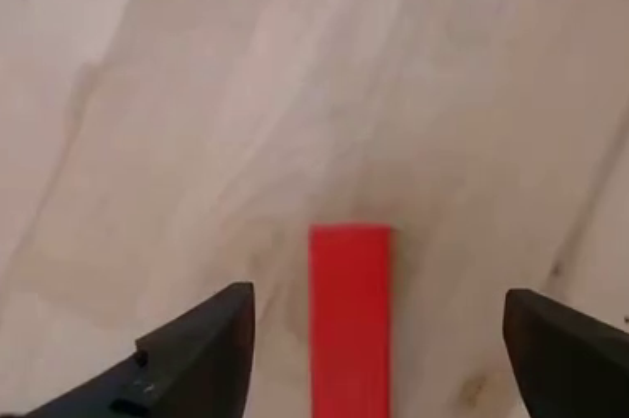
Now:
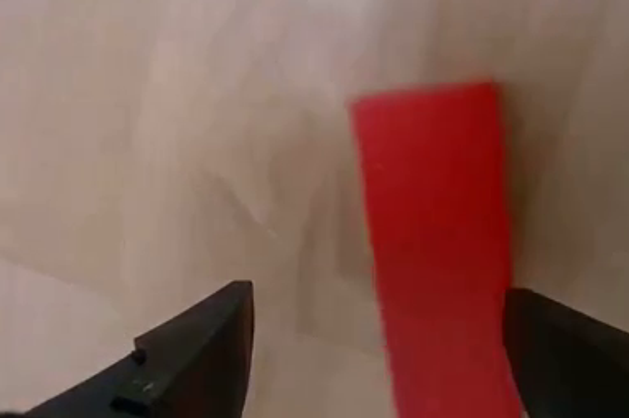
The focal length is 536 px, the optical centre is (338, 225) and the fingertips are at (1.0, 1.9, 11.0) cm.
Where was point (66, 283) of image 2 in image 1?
[91, 322]
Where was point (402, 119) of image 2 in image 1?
[338, 241]
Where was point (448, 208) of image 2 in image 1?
[357, 295]
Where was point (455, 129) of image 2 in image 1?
[366, 251]
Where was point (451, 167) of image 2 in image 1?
[362, 272]
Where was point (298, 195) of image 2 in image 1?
[267, 278]
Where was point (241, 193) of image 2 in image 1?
[232, 273]
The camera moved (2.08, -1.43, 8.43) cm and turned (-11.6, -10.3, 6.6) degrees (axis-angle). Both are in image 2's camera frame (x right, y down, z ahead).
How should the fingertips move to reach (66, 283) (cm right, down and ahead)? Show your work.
Same point in image 1: (91, 322)
Lens distortion: small
Corrected for the turn = (91, 322) rotated by (11.6, 10.3, -6.6) degrees = (209, 230)
Shift in x = 209 - 66 = 143 px
Pixels from centre = 209 - 338 = -129 px
Depth = (focal length × move right - pixels from centre × move ahead) / shift = (536 × 2.08 - (-129) × 8.43) / 143 = (1114.88 - (-1087.47)) / 143 = 2202.35 / 143 = 15.4 cm
Right of the camera = (x - centre x) × depth / focal length = (66 - 338) × 15.4 / 536 = -7.8 cm
Down from the camera = (y - centre y) × depth / focal length = (283 - 225) × 15.4 / 536 = 1.7 cm
From the fingertips = (right, down, depth) - fingertips = (-7.8, 1.7, 15.4) - (1.0, 1.9, 11.0) = (-8.8, -0.2, 4.4) cm
Between the fingers? no
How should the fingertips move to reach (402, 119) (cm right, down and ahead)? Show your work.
Same point in image 1: (338, 241)
Lens distortion: small
Corrected for the turn = (338, 241) rotated by (11.6, 10.3, -6.6) degrees = (432, 125)
Shift in x = 432 - 402 = 30 px
Pixels from centre = 432 - 338 = 94 px
Depth = (focal length × move right - pixels from centre × move ahead) / shift = (536 × 2.08 - 94 × 8.43) / 30 = (1114.88 - 792.42) / 30 = 322.46 / 30 = 10.7 cm
Right of the camera = (x - centre x) × depth / focal length = (402 - 338) × 10.7 / 536 = 1.3 cm
Down from the camera = (y - centre y) × depth / focal length = (119 - 225) × 10.7 / 536 = -2.1 cm
From the fingertips = (right, down, depth) - fingertips = (1.3, -2.1, 10.7) - (1.0, 1.9, 11.0) = (0.3, -4.0, -0.3) cm
Between the fingers? no
